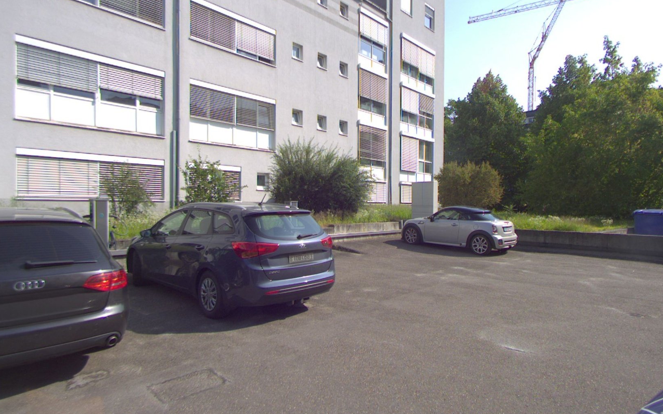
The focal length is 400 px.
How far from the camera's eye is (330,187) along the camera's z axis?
14.1m

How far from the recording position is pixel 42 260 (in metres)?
3.36

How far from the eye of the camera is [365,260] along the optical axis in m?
10.2

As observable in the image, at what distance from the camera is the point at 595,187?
761 inches

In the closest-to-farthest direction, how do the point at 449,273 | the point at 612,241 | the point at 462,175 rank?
the point at 449,273 < the point at 612,241 < the point at 462,175

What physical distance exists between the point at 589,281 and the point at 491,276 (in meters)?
1.79

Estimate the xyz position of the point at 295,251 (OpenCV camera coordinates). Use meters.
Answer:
(-0.47, 0.55, 5.22)

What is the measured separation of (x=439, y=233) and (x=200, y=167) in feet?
26.5

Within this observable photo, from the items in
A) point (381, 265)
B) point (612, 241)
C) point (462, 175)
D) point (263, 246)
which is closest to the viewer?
point (263, 246)

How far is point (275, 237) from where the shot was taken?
510 centimetres

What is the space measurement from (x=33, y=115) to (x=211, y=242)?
10100mm

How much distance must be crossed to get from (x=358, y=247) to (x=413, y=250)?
1.67 metres

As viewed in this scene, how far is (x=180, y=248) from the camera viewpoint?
19.6ft

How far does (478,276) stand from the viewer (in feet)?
27.3

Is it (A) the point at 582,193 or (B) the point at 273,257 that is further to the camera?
(A) the point at 582,193

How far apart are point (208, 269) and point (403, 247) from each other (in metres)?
8.14

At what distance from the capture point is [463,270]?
353 inches

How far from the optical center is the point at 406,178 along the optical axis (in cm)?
2659

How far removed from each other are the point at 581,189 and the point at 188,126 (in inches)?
731

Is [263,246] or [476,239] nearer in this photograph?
[263,246]

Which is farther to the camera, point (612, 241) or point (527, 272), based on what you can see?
point (612, 241)

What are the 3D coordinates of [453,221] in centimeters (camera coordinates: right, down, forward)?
(378, 44, 1256)

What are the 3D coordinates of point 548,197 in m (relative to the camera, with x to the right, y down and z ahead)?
(11.29, -0.48, 21.08)
